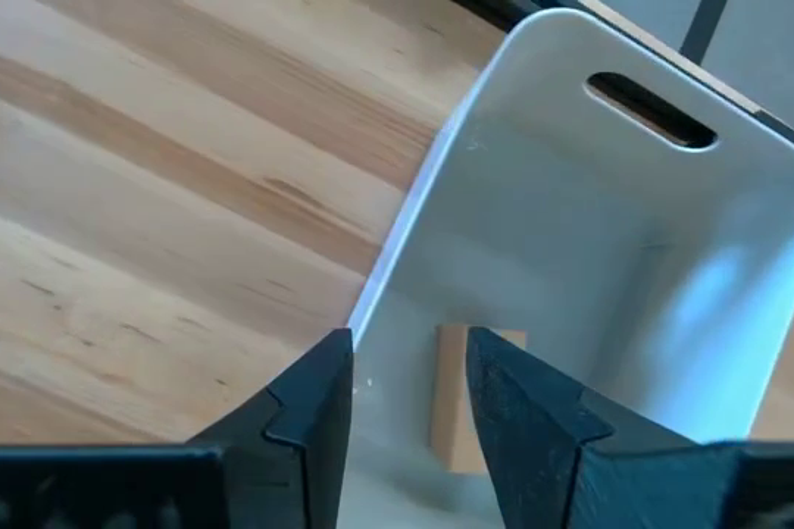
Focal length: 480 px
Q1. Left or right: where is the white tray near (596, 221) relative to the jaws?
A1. The answer is right.

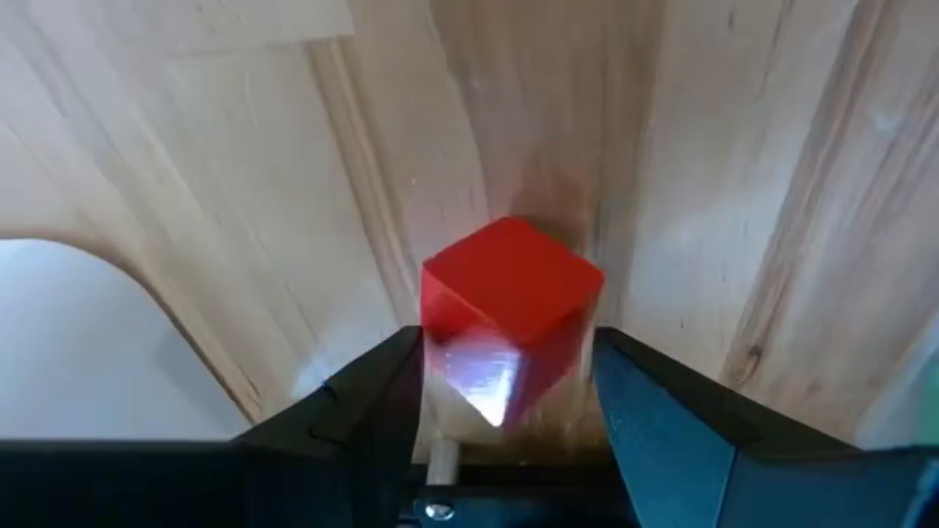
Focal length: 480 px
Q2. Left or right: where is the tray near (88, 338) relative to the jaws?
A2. The answer is left.

